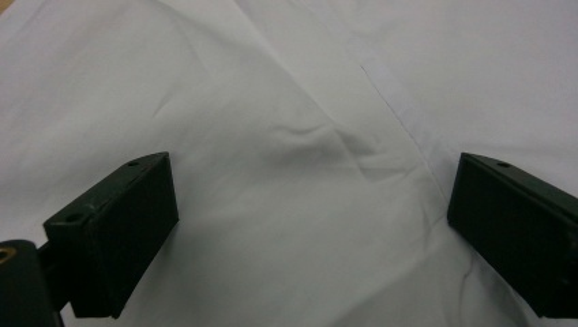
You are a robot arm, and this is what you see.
How far is point <270, 244> from me, looking through this camera? I need it in m. Leave out the unit. 0.094
Which of point <323, 109> and point <307, 19> is at the greater distance from the camera? point <307, 19>
What depth does the camera see point <548, 117> at? I need it in m. Leave out the unit. 0.114
